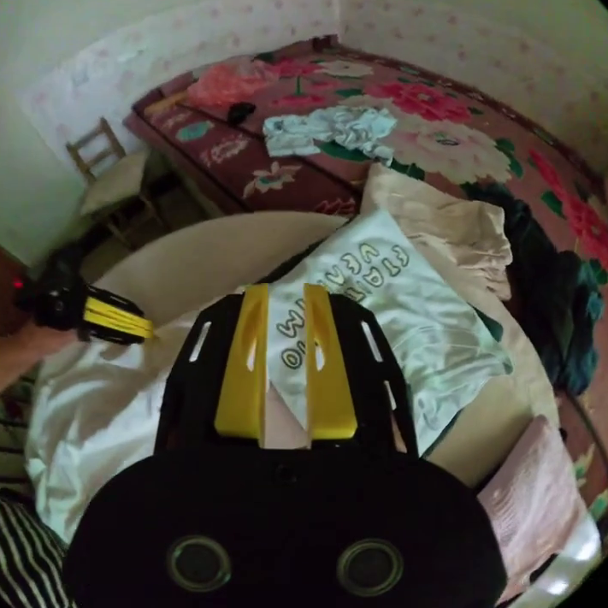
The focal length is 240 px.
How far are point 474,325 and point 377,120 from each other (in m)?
0.769

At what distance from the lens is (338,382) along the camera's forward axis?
0.074 metres

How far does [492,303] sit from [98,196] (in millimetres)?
1845

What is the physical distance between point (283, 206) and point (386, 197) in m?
0.248

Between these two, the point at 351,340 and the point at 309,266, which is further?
the point at 309,266

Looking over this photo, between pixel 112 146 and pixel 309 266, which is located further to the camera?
pixel 112 146

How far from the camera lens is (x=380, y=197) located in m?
0.513

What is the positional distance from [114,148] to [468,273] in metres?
1.966

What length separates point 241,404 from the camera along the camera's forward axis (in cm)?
6.6

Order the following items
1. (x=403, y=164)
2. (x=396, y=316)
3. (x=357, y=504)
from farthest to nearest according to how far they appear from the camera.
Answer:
1. (x=403, y=164)
2. (x=396, y=316)
3. (x=357, y=504)

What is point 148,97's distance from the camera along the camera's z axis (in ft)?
3.416

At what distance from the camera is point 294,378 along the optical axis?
12.07 inches

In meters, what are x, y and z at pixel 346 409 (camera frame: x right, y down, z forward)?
(0.013, 0.031, 0.067)

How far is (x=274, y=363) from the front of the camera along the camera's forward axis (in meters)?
0.316

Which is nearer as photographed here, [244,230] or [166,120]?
[244,230]

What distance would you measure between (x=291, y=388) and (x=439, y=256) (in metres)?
0.356

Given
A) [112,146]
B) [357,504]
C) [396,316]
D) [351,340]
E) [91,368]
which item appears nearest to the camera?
[357,504]

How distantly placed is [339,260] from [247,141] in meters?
0.675

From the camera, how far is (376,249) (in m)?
0.319

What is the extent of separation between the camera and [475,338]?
10.96 inches

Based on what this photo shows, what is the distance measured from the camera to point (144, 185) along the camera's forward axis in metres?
1.141

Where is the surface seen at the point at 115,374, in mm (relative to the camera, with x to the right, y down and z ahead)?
(-359, 141, 365)

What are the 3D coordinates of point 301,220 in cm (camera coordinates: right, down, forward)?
(-0.4, -16.8, 46.5)
